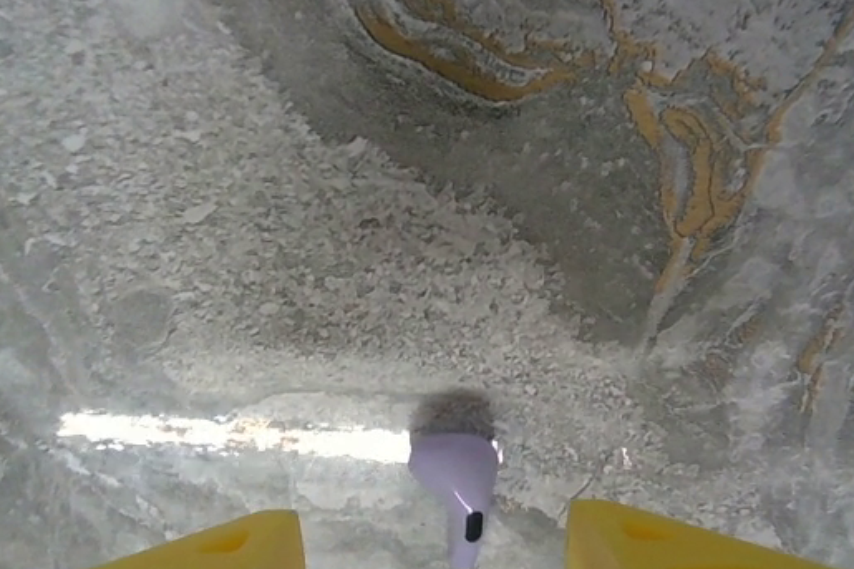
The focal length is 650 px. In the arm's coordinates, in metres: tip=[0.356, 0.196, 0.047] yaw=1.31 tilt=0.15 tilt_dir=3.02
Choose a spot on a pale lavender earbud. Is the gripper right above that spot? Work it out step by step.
Pale lavender earbud: pixel (455, 463)
Going straight down, the gripper lands at: (435, 436)
Gap right in the image ≈ 0.003 m
Gap up in the image ≈ -0.004 m
Image right, in the arm's axes = (cos(yaw), sin(yaw)) = (cos(1.31), sin(1.31)) = (0.258, 0.966)
Image up, in the arm's axes = (-sin(yaw), cos(yaw)) = (-0.966, 0.258)
Move = gap right × image right + gap up × image up = 0.003 × (0.258, 0.966) + (-0.004) × (-0.966, 0.258) = (0.005, 0.002) m
New position = tip + move = (0.356, 0.196) + (0.005, 0.002) = (0.361, 0.198) m
Length of the move = √(0.005² + 0.002²) = 0.005 m
Lined up (within 0.02 m)? 0.005 < 0.02, so yes
